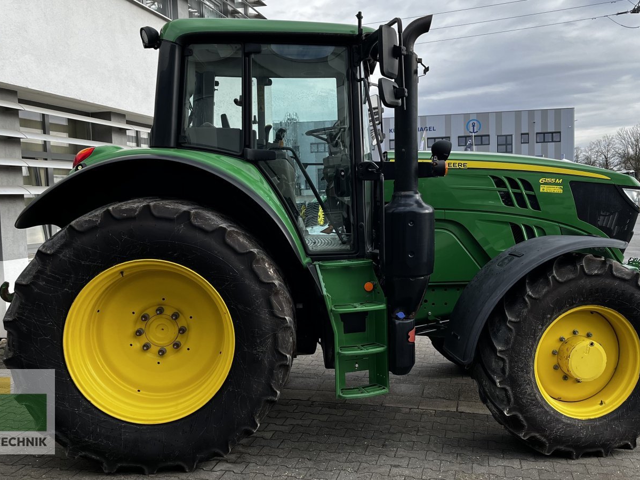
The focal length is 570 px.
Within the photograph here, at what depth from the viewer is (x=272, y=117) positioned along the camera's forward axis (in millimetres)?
3298

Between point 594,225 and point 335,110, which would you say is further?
point 594,225

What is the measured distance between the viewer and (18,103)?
609 centimetres

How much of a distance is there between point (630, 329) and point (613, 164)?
48121 millimetres

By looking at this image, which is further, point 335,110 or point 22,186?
point 22,186

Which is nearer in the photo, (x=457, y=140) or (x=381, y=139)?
(x=381, y=139)

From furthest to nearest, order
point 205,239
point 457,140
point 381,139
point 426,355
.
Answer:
1. point 457,140
2. point 426,355
3. point 381,139
4. point 205,239

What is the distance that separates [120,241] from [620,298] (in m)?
2.76

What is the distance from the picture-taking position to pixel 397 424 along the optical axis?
367 cm

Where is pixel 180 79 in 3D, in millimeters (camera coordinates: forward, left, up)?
(3316, 802, 928)

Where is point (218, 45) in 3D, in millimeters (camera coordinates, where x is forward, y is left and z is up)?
(3294, 582, 1119)

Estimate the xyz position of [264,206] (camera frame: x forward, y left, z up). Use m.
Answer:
(2.98, 0.29, 0.18)

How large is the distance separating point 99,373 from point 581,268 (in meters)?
2.72

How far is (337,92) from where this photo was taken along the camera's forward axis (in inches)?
129

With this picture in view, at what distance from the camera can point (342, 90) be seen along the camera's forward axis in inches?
129

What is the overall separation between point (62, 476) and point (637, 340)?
327 centimetres

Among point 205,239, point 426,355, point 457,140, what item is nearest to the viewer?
point 205,239

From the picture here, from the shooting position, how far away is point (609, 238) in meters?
3.86

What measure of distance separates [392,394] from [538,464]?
1.39 meters

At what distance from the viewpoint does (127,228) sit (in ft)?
9.69

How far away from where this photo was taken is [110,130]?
7.81 metres

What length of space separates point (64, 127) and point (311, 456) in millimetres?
5831

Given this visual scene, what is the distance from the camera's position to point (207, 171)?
117 inches
